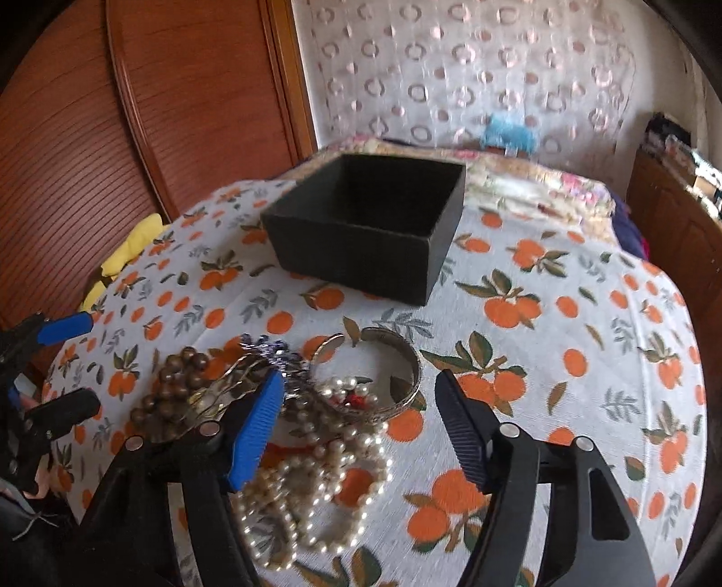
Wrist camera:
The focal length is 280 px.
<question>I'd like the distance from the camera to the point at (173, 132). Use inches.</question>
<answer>24.7in.</answer>
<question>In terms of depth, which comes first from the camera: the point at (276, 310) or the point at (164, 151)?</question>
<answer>The point at (276, 310).</answer>
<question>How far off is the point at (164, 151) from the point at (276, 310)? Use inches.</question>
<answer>34.1in.</answer>
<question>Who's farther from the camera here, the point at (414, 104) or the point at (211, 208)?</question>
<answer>The point at (414, 104).</answer>
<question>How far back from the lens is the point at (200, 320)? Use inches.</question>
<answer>8.1in.</answer>
